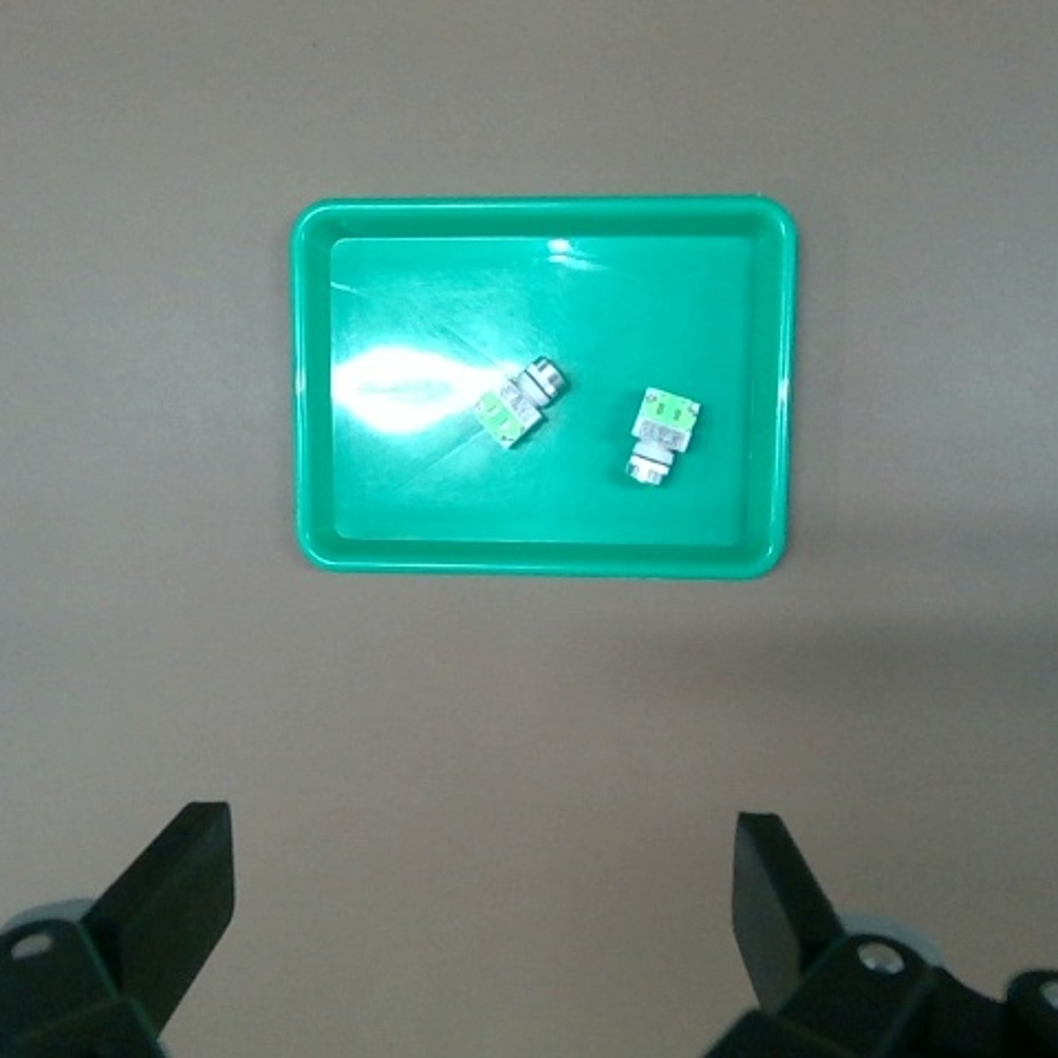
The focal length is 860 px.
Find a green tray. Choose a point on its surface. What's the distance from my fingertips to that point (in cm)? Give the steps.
Where the fingertips would meet: pixel (484, 861), depth ≈ 16.4 cm
Green tray: pixel (426, 298), depth ≈ 59.8 cm
Ahead = object depth - fingertip depth = 59.8 - 16.4 = 43.4 cm
Right of the fingertips ≈ -6.8 cm
Down from the fingertips ≈ -23.0 cm
Straight-line distance = √(ahead² + right² + down²) = √(43.4² + (-6.8)² + (-23.0)²) = 49.6 cm
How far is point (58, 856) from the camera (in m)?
0.663
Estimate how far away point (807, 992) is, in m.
0.100
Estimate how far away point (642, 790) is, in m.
0.629
